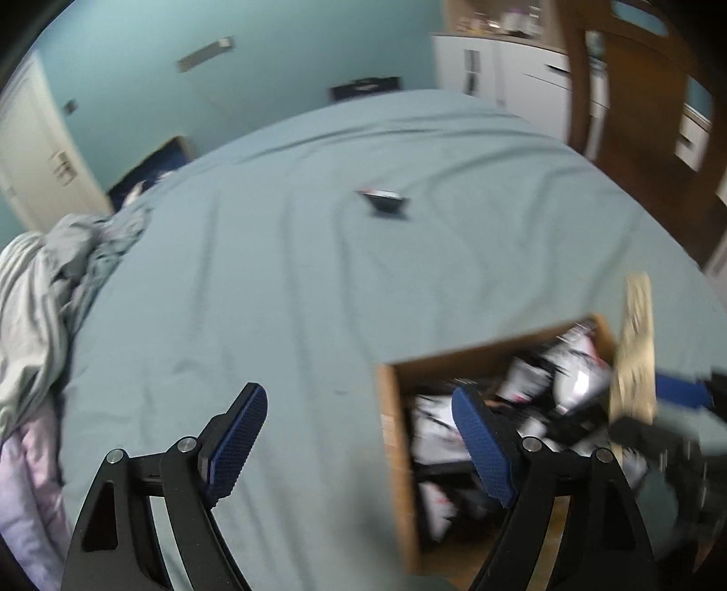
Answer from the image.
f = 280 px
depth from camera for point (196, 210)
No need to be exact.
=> The camera is 48 cm from point (196, 210).
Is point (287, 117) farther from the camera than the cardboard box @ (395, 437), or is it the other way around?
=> Point (287, 117) is deeper.
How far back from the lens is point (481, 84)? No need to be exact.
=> It's 105 cm away.
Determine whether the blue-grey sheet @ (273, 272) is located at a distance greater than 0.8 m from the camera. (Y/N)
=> N.
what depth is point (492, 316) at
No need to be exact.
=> Depth: 25 cm.
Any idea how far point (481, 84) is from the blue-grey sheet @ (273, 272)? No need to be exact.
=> approx 159 cm
